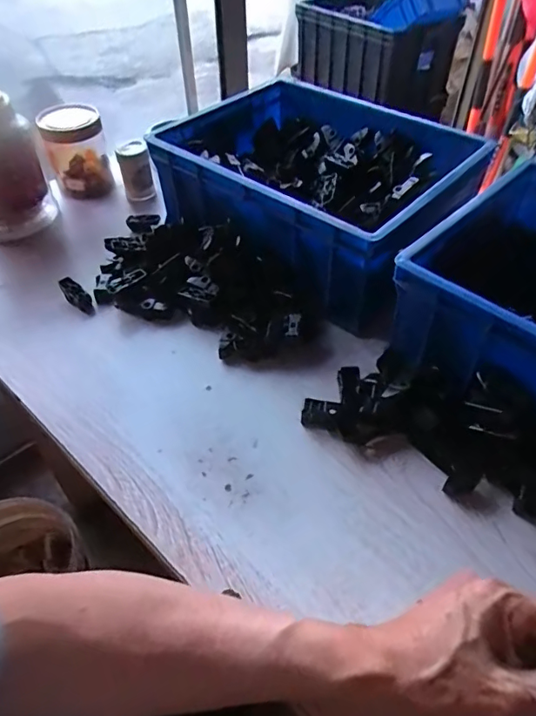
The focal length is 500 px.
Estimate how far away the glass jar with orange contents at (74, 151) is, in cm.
73.4
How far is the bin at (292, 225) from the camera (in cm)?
64.5
